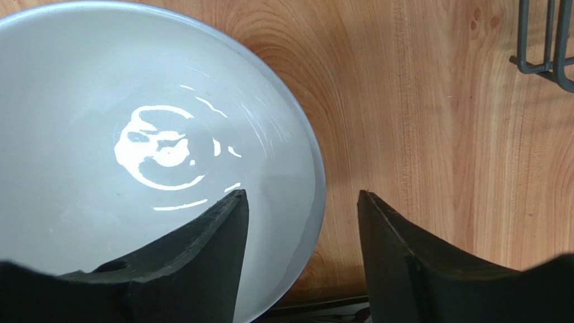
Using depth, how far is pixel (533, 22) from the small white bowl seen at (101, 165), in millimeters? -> The distance is about 215 millimeters.
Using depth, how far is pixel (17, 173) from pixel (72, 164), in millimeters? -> The distance is about 20 millimeters.
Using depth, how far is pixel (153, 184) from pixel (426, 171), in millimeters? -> The distance is about 141 millimeters.
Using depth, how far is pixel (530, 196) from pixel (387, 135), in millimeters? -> The distance is about 106 millimeters.
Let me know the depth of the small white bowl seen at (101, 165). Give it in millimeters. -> It's 157 millimeters away.
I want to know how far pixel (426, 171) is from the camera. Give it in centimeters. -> Around 19.6 centimeters.
